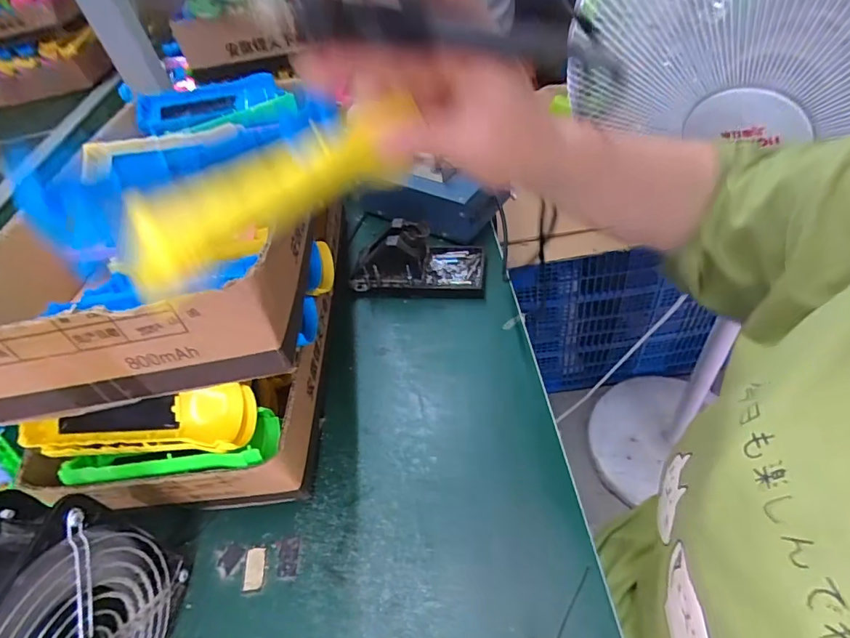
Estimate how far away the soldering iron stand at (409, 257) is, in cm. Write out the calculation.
Opposite edges: (352, 271), (485, 278)
Physical size ≈ 15.5 cm
Size in pixels = √((485 - 352)² + (278 - 271)²) = 133 px
Focal length ≈ 460 px
Depth = focal length · physical size / size in pixels = 460 · 15.5 / 133 = 53.6 cm
